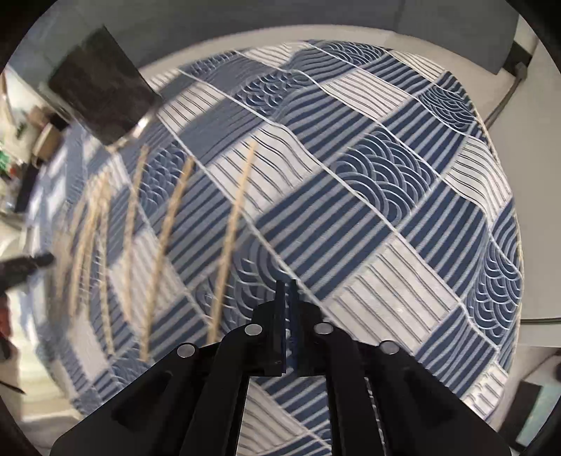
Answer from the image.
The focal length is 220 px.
the surface at column 164, row 138 depth estimate ... 204 mm
the surface at column 333, row 188 depth estimate ... 155 mm
the surface at column 397, row 125 depth estimate ... 163 mm
the surface at column 428, row 77 depth estimate ... 176 mm
the surface at column 265, row 147 depth estimate ... 174 mm
